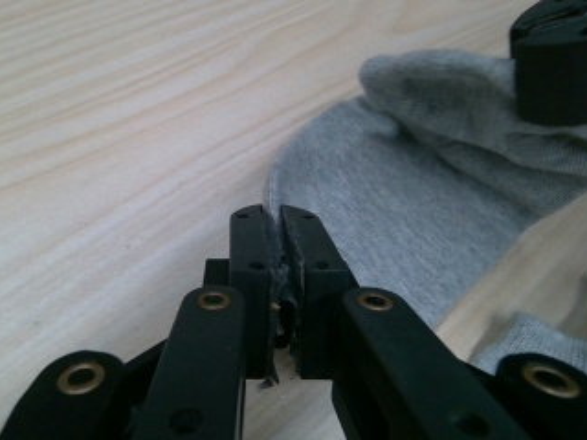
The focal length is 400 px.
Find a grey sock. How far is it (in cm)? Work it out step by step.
Location: (426, 175)
Edges: (366, 96), (513, 239)
Apparent size = √((513 - 366)² + (239 - 96)²) = 205 px
Physical size ≈ 7.3 cm
Distance = focal length × physical size / apparent size = 400 × 7.3 / 205 = 14.2 cm
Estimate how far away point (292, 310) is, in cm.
8.3
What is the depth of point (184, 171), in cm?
13.8
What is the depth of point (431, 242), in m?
0.124
